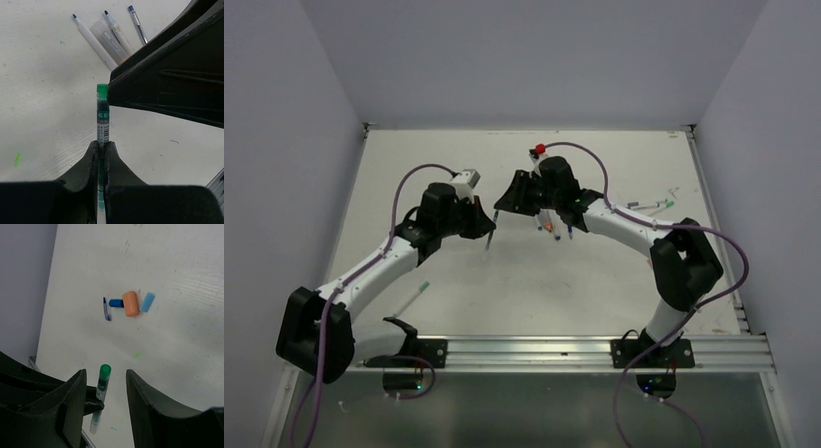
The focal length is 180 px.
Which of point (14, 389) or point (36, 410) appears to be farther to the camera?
point (14, 389)

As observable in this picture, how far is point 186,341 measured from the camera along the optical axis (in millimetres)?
257

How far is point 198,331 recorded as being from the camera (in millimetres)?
245

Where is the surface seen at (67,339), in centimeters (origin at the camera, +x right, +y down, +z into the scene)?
(-11.8, 0.9, 48.4)

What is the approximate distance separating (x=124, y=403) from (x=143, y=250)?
0.272 metres

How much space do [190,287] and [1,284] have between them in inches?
19.91

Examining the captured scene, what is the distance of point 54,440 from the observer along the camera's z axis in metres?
0.067

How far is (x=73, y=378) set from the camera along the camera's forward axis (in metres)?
0.123

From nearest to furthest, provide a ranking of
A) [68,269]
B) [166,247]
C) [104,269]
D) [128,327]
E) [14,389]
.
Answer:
[14,389] < [166,247] < [128,327] < [104,269] < [68,269]

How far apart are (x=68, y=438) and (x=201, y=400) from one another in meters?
0.216

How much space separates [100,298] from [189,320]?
19.6 cm

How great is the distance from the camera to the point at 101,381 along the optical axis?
0.159m

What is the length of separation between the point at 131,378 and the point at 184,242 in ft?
0.740

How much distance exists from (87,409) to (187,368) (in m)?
0.153

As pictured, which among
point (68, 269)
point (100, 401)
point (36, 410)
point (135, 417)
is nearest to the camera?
point (36, 410)

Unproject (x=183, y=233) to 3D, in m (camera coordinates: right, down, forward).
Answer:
(0.099, -0.144, 0.259)

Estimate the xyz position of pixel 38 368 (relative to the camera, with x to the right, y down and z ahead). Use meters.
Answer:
(-0.255, 0.114, 0.627)

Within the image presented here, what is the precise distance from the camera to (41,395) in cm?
16.1

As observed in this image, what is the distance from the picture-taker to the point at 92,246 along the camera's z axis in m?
0.406

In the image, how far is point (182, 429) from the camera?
0.046m

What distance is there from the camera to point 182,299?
0.260 meters

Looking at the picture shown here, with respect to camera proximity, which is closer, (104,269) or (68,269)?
(104,269)

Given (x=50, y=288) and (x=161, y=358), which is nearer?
(x=161, y=358)
